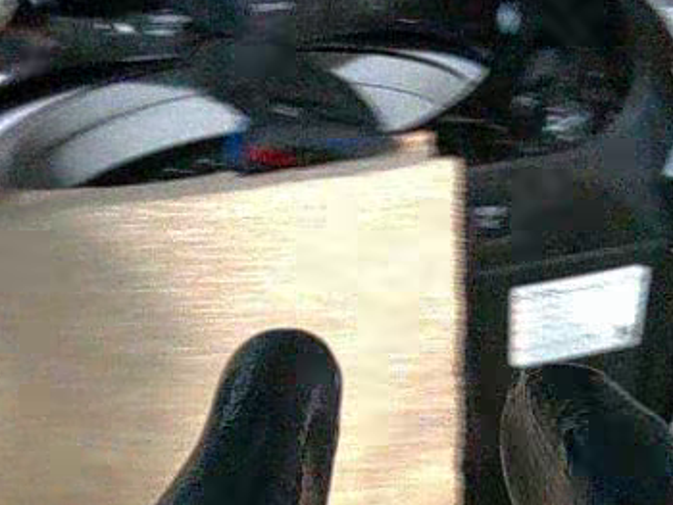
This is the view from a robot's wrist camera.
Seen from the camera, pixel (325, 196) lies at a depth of 32.8cm.
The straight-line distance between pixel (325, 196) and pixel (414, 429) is 12.1cm.
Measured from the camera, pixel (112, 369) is 36.3cm away.
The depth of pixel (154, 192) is 33.6cm.
